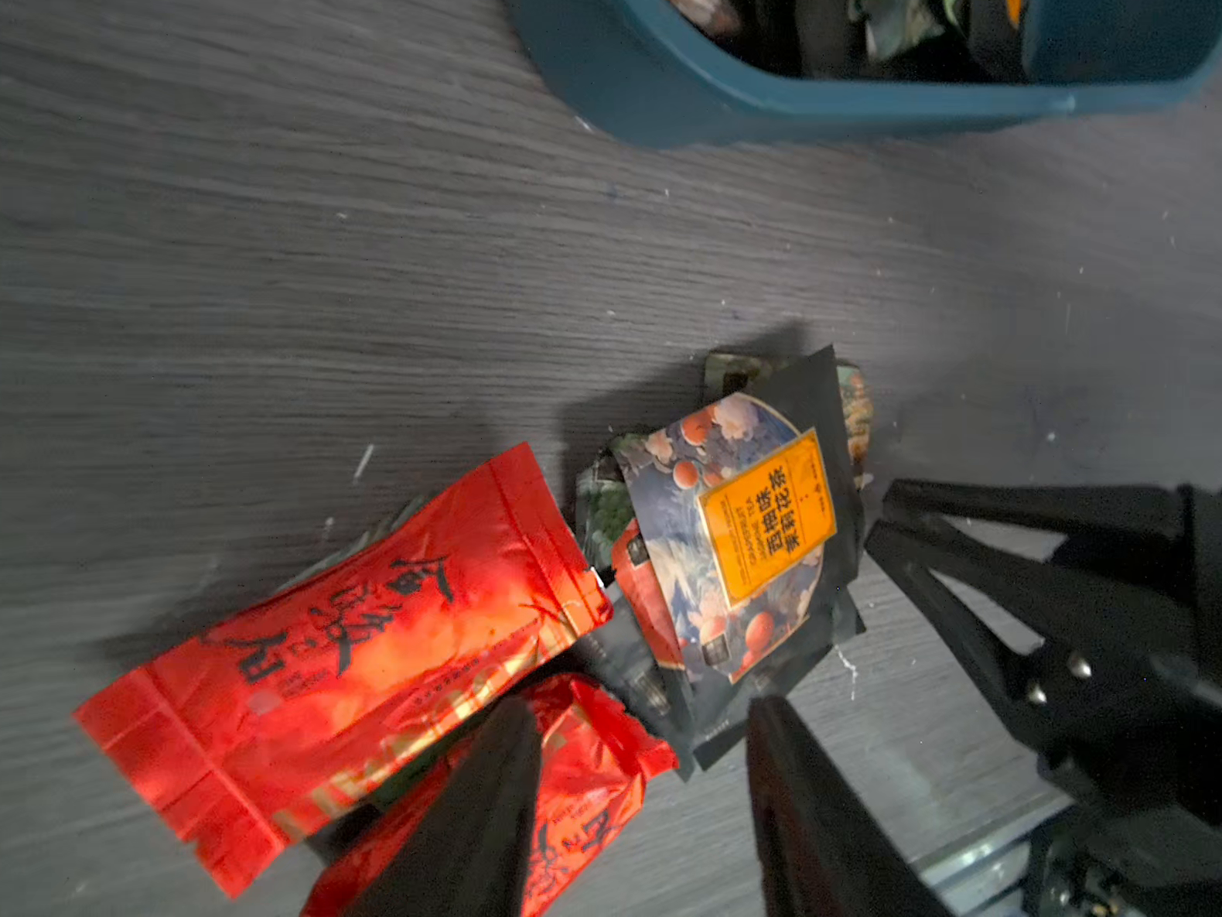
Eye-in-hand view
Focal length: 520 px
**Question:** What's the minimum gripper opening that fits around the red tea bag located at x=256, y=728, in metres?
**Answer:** 0.048 m wide.

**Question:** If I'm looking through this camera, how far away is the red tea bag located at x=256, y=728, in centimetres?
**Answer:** Its depth is about 11.5 cm.

